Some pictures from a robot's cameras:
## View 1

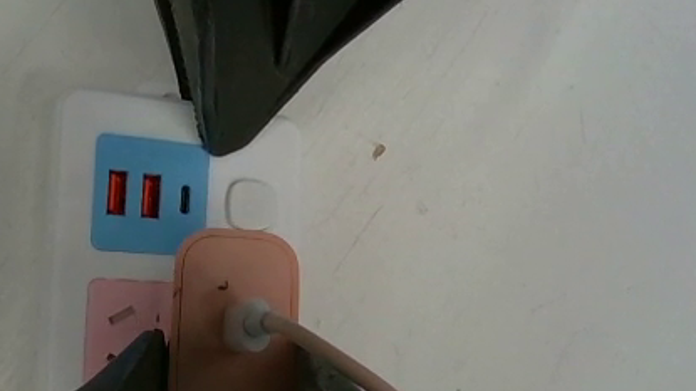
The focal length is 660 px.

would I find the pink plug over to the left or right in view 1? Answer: Left
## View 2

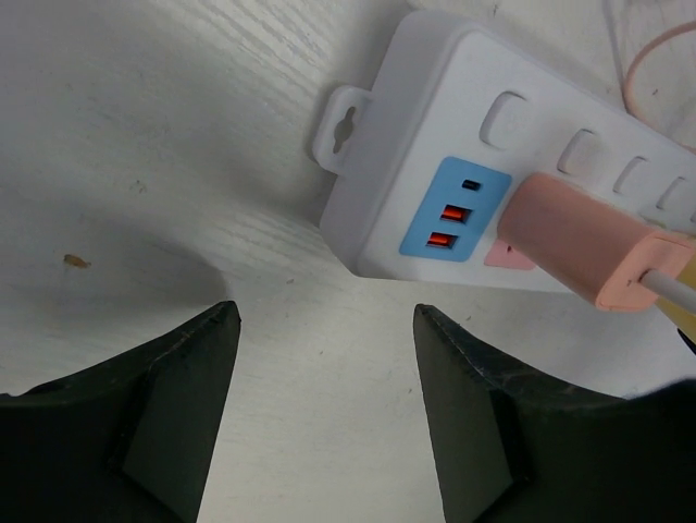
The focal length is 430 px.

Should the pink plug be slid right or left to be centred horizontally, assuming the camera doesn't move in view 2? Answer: Left
